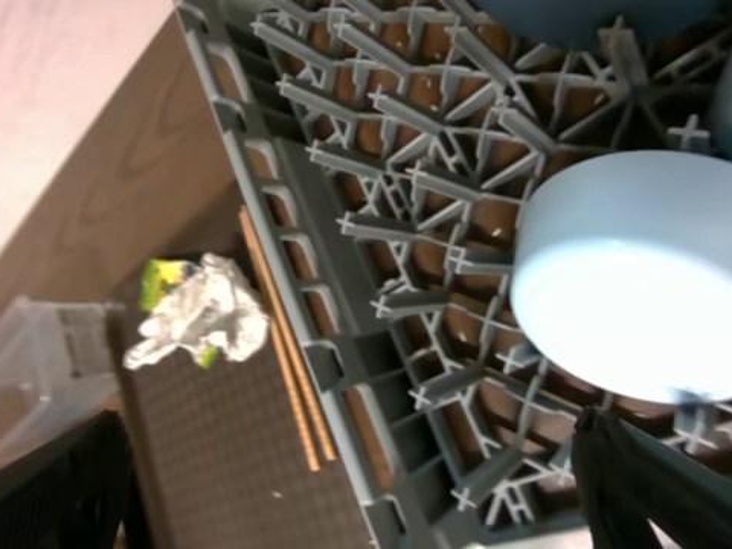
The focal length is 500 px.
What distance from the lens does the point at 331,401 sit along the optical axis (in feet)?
0.94

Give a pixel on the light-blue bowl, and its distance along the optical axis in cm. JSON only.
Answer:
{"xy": [658, 298], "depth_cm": 18.5}

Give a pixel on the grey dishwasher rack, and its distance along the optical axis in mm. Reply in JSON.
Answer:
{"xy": [375, 182], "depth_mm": 365}

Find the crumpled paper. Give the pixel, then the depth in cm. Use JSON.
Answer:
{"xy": [206, 311], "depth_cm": 44.0}

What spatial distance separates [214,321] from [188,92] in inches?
10.19

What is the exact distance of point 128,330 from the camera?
57.8 centimetres

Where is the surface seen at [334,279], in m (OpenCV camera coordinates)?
(-0.022, 0.004, 0.339)

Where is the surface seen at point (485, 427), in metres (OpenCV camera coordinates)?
(0.078, 0.101, 0.331)

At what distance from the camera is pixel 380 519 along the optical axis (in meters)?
0.28

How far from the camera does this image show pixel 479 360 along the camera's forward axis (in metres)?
0.33

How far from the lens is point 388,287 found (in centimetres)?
36.2

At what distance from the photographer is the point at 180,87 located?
52.5cm

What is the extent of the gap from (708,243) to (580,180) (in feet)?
0.17

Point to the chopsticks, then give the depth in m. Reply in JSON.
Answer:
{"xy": [292, 380], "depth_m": 0.427}

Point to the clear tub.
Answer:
(25, 366)

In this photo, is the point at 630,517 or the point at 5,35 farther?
the point at 5,35

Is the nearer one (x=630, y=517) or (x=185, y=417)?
(x=630, y=517)

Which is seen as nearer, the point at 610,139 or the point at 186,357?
the point at 610,139

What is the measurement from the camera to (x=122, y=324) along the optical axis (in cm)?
58.7

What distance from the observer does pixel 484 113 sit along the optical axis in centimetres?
32.7

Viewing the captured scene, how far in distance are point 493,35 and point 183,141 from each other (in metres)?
0.34

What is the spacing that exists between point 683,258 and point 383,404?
19.7 centimetres
